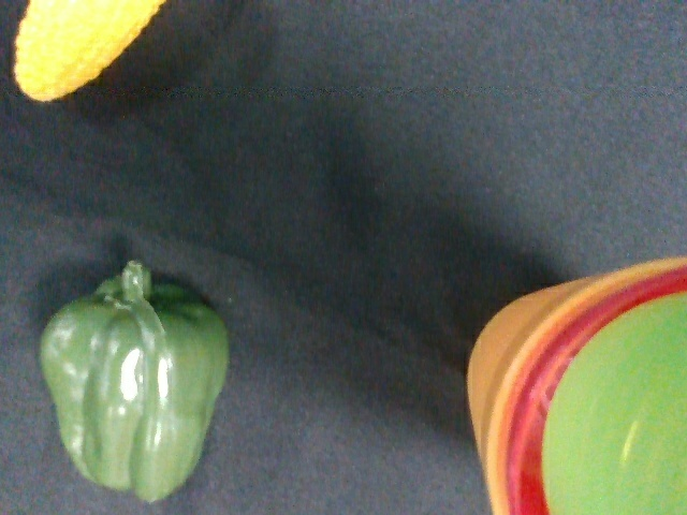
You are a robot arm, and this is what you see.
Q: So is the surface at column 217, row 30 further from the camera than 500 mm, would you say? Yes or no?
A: No
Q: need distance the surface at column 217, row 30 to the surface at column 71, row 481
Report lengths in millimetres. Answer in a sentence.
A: The straight-line distance between the surface at column 217, row 30 and the surface at column 71, row 481 is 150 mm.
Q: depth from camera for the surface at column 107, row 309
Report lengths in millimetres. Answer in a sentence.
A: The surface at column 107, row 309 lies at roughly 173 mm from the camera.
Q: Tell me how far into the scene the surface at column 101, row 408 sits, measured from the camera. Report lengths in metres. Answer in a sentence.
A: The surface at column 101, row 408 lies at roughly 0.168 m from the camera.
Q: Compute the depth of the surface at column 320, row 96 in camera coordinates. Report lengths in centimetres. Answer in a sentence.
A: The surface at column 320, row 96 sits 20.7 cm from the camera.
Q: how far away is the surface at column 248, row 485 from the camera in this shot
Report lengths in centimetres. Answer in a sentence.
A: The estimated depth of the surface at column 248, row 485 from the camera is 20.8 cm.
